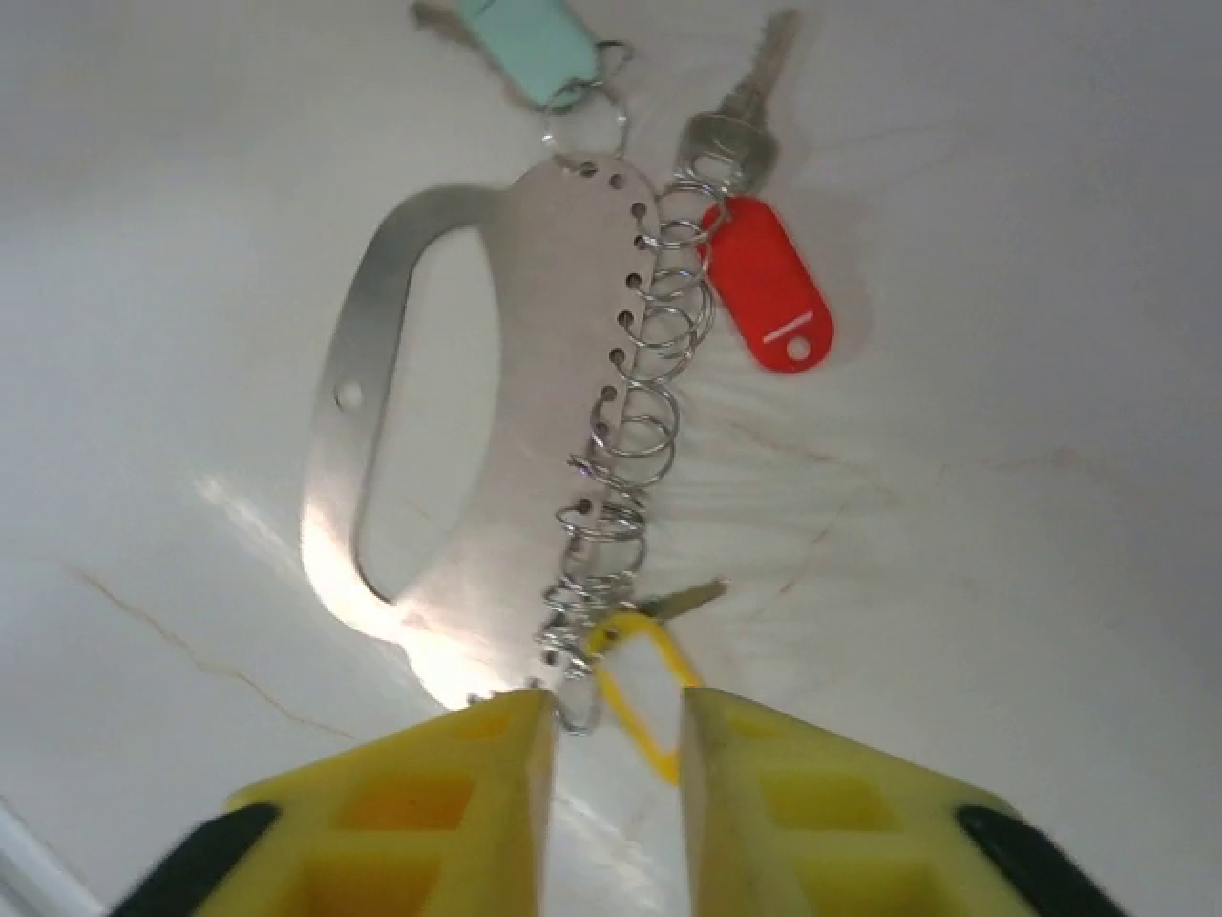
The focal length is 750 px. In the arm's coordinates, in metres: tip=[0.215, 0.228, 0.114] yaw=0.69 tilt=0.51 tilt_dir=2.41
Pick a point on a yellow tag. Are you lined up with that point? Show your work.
Yellow tag: at (627, 627)
Where the gripper would land: (649, 603)
Error right in the picture ≈ -0.005 m
Error up in the picture ≈ -0.006 m
Picture right, in the arm's axes = (cos(yaw), sin(yaw)) = (cos(0.69), sin(0.69)) = (0.771, 0.637)
Picture up, in the arm's axes = (-sin(yaw), cos(yaw)) = (-0.637, 0.771)
Move = error right × picture right + error up × picture up = -0.005 × (0.771, 0.637) + (-0.006) × (-0.637, 0.771) = (0.000, -0.008) m
Target = tip + move = (0.215, 0.228) + (0.000, -0.008) = (0.215, 0.220) m
Distance to move = √(0.000² + (-0.008)²) = 0.008 m
Lined up (within 0.02 m)? 0.008 < 0.02, so yes
